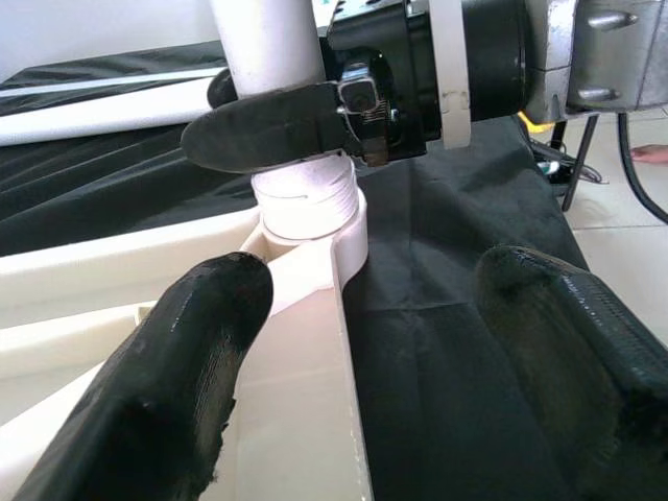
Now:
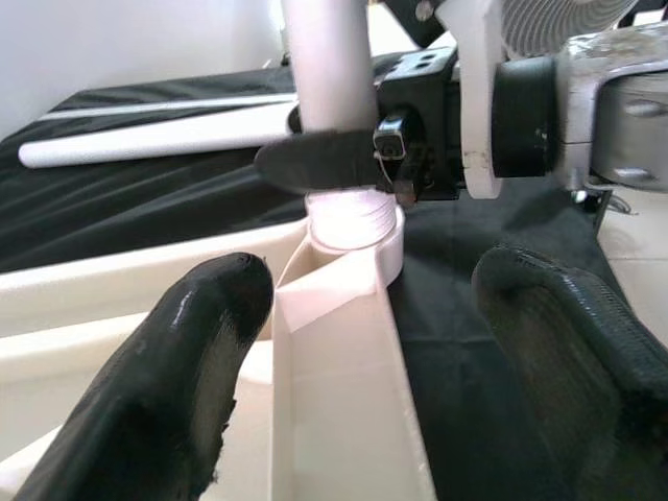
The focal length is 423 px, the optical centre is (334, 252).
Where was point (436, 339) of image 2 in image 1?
[391, 306]
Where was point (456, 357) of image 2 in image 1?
[410, 323]
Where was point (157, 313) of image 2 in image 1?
on the gripper
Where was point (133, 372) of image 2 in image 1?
on the gripper
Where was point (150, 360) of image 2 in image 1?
on the gripper
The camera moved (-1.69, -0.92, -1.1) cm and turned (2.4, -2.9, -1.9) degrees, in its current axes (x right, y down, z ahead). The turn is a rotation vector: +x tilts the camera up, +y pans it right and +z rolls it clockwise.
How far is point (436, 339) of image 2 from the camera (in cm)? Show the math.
Match in image 1: (391, 306)
Lens distortion: small
With the camera's turn undone = (391, 306) rotated by (-2.4, 2.9, 1.9) degrees = (411, 327)
Disparity in x = 411 - 436 = -25 px
Pixels from centre = 411 - 334 = 77 px
Depth = (focal length * move right - pixels from centre * move ahead) / disparity = (423 * (-1.69) - 77 * (-1.1)) / (-25) = (-714.87 - (-84.7)) / (-25) = -630.17 / (-25) = 25.2 cm
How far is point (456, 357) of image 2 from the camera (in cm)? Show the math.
Match in image 1: (410, 323)
Lens distortion: small
With the camera's turn undone = (410, 323) rotated by (-2.4, 2.9, 1.9) degrees = (430, 345)
Disparity in x = 430 - 456 = -26 px
Pixels from centre = 430 - 334 = 96 px
Depth = (focal length * move right - pixels from centre * move ahead) / disparity = (423 * (-1.69) - 96 * (-1.1)) / (-26) = (-714.87 - (-105.6)) / (-26) = -609.27 / (-26) = 23.4 cm
